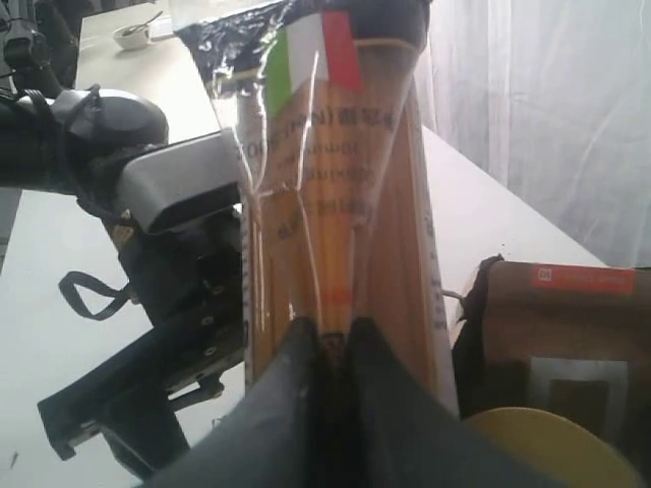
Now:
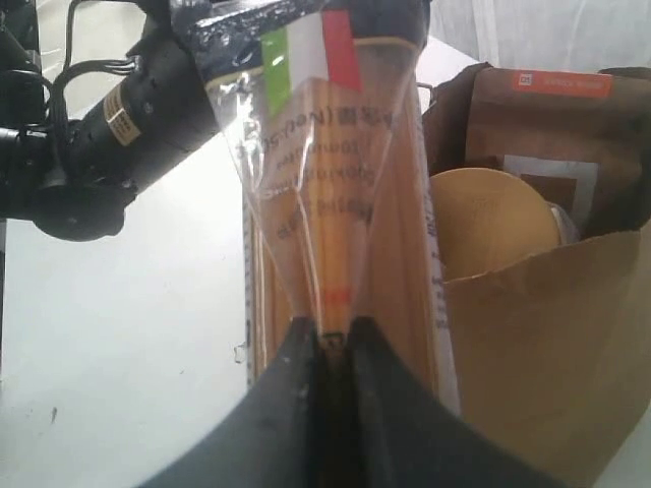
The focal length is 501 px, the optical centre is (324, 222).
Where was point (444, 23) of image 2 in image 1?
[459, 134]
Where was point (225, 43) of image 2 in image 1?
moved
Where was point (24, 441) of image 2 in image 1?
out of view
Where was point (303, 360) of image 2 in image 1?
on the gripper
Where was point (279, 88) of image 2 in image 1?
moved
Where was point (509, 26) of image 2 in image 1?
[520, 148]
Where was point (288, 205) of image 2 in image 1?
moved
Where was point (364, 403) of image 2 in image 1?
on the gripper
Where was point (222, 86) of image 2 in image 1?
moved
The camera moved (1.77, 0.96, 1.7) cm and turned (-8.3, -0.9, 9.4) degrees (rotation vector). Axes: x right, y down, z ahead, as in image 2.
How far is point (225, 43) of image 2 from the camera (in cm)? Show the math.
Match in image 1: it moved, so can't triangulate
Depth ≈ 13.2 cm
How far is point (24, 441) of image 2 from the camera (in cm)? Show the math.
Match in image 1: out of view, so can't triangulate
Depth ≈ 54.7 cm
